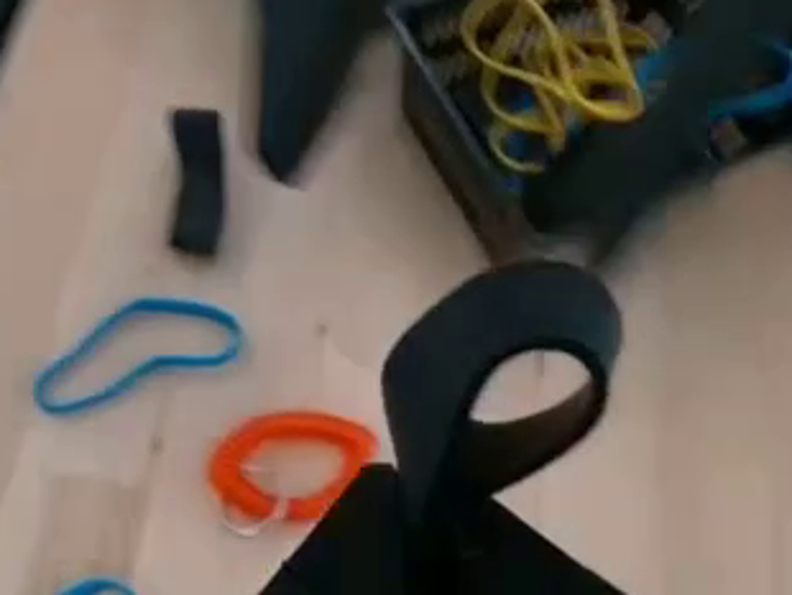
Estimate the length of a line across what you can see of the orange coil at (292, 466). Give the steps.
Real size: about 3.8 cm
Edge pixels: (292, 412), (292, 519)
Size in pixels = 519 - 412 = 107 px
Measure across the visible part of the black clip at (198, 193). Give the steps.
Real size: about 5.5 cm
Edge pixels: (198, 111), (198, 256)
Size in pixels = 256 - 111 = 145 px
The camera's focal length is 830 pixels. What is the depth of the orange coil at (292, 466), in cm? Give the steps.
Depth = focal length * real size / size in pixels = 830 * 3.8 / 107 = 29.5 cm
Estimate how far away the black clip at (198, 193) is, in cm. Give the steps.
Depth = focal length * real size / size in pixels = 830 * 5.5 / 145 = 31.5 cm
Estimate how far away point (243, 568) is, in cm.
28.2
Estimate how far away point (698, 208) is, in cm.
37.1
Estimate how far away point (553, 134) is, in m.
0.35
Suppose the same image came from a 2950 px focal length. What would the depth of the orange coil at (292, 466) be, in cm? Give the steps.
Depth = focal length * real size / size in pixels = 2950 * 3.8 / 107 = 104.8 cm
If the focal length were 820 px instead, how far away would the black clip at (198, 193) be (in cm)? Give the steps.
Depth = focal length * real size / size in pixels = 820 * 5.5 / 145 = 31.1 cm
